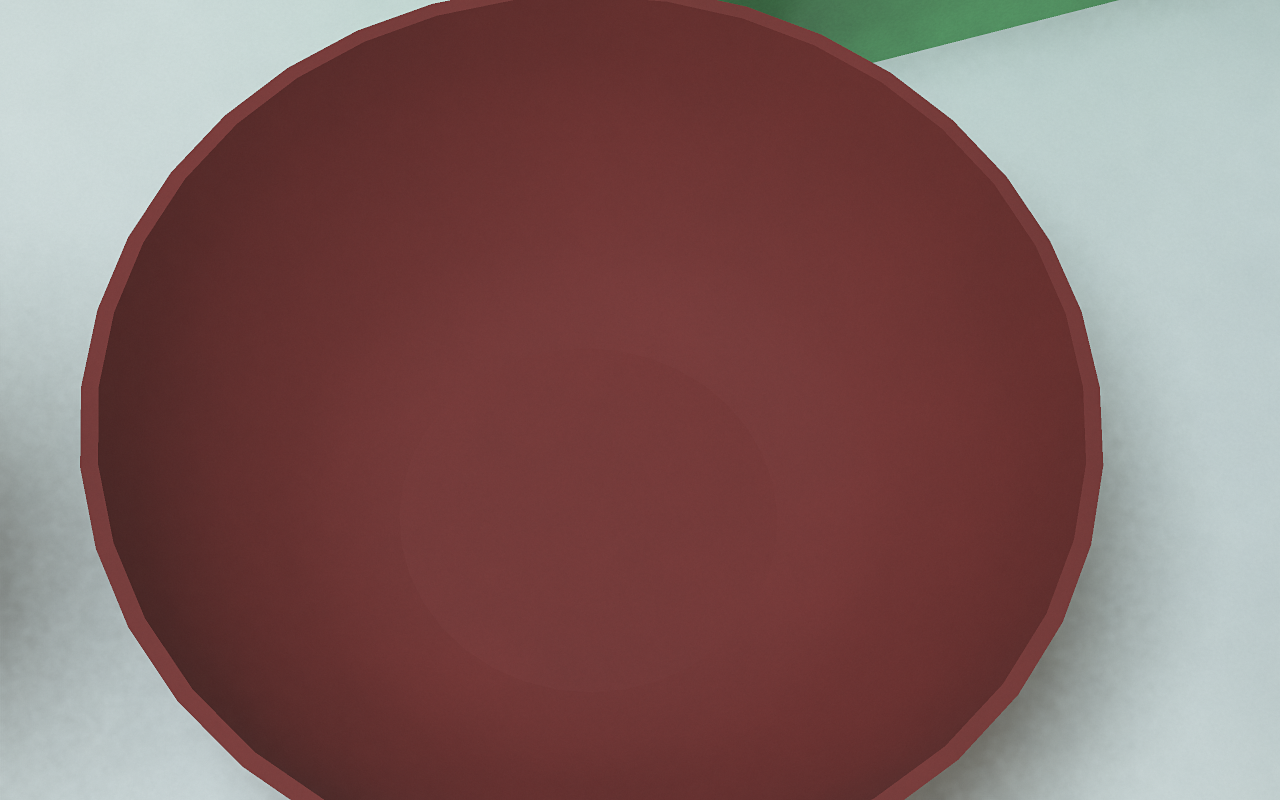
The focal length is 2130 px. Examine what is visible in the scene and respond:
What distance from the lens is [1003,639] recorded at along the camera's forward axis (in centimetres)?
36.5

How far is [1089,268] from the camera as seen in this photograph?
454 millimetres

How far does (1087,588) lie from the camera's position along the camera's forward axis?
0.42 meters

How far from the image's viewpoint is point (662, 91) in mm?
424

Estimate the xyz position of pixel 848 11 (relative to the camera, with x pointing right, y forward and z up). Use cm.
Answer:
(4.5, 45.6, 8.3)

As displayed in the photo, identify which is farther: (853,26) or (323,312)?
(853,26)

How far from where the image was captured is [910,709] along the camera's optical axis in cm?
37.1

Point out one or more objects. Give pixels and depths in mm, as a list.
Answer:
- bowl (590, 417): 428 mm

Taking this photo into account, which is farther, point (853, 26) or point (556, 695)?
point (853, 26)

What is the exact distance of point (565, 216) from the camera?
0.43 meters

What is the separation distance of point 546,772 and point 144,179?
0.16 metres

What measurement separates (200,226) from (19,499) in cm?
7.0

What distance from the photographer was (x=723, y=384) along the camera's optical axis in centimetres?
43.2

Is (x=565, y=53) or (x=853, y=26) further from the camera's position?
(x=853, y=26)

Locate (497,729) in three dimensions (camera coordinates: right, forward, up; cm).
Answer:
(-2.6, 39.4, -6.1)

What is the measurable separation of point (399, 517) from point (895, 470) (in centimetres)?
9.7

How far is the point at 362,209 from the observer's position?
420 mm

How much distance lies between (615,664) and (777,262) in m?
0.09
